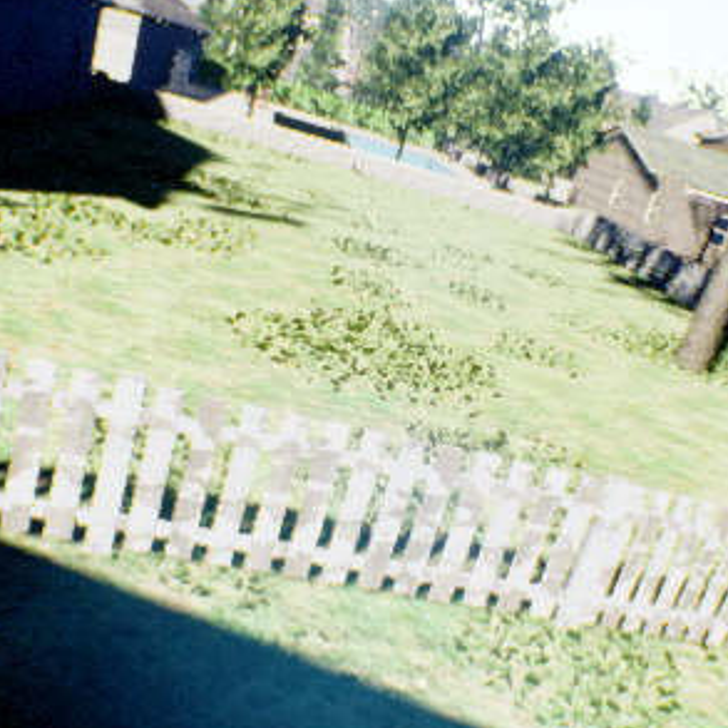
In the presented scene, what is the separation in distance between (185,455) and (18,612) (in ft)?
7.57

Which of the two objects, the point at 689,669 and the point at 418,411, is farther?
the point at 418,411

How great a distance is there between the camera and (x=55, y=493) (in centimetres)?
545

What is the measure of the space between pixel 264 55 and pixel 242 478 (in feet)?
97.6

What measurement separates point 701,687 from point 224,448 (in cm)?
444

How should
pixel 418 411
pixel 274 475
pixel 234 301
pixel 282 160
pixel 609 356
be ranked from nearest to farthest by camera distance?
pixel 274 475 → pixel 418 411 → pixel 234 301 → pixel 609 356 → pixel 282 160

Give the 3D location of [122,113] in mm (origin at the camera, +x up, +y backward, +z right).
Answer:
(8992, -29024, -8488)

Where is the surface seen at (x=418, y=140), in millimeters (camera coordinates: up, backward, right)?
(17998, -63255, 4555)

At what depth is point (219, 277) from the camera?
41.9 feet

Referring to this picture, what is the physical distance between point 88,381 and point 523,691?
11.5ft

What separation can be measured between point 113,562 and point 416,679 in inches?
86.0

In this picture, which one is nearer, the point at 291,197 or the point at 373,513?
the point at 373,513

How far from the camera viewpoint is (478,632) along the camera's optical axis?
577 cm

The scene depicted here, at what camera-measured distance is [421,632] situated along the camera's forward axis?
5694mm

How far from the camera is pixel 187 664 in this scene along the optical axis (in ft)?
16.0

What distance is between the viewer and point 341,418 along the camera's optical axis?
885cm

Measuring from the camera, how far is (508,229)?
95.9 feet

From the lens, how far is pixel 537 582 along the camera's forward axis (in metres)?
6.61

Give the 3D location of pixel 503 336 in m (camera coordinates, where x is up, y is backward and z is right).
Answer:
(0.50, -14.08, 2.53)

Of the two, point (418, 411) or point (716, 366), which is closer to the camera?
point (418, 411)

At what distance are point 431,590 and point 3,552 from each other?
292 cm

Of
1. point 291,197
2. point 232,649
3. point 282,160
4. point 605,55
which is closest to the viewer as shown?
point 232,649

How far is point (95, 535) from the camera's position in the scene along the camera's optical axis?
559 centimetres
